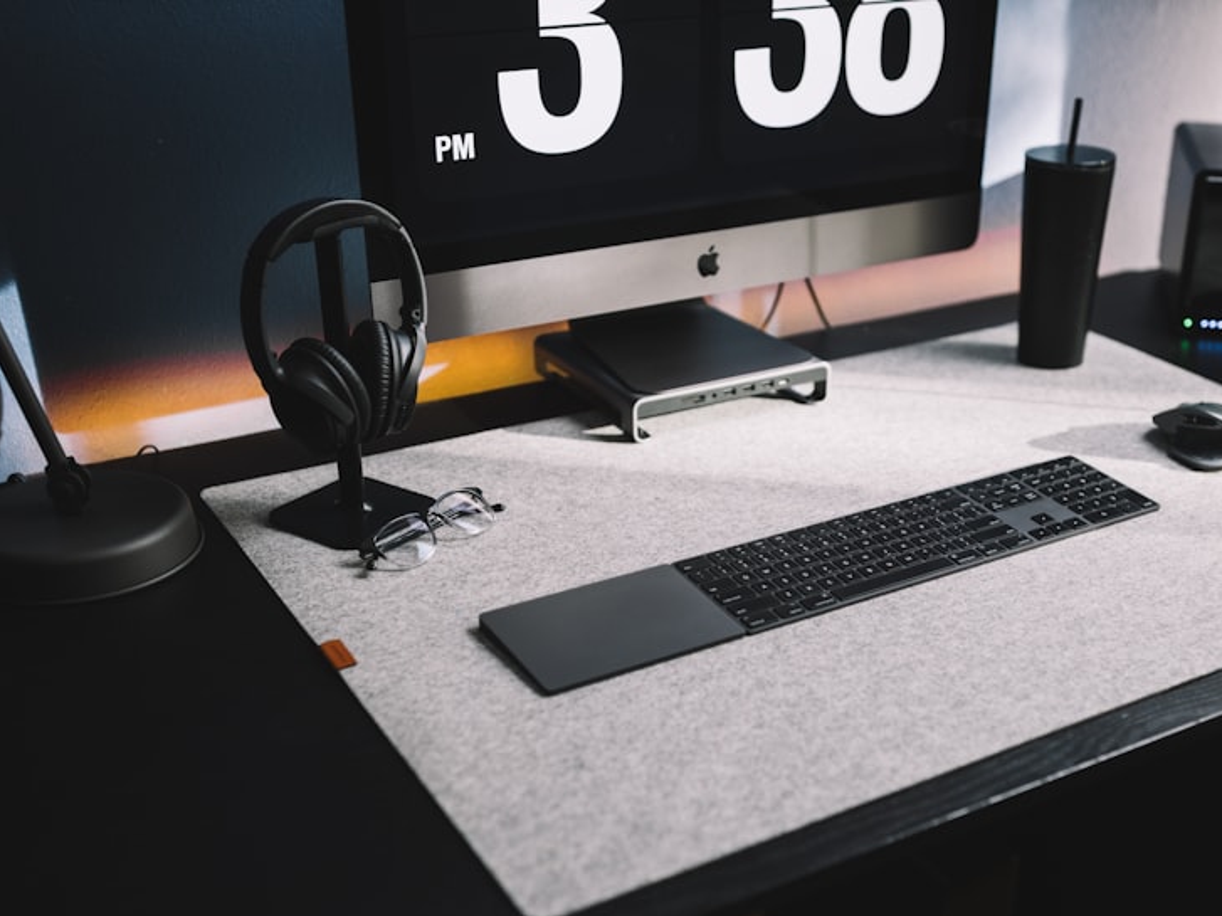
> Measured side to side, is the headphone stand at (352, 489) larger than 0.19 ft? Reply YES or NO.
YES
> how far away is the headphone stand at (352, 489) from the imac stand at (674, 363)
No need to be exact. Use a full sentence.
The distance separating the imac stand at (674, 363) and the headphone stand at (352, 489) is roughly 1 ft.
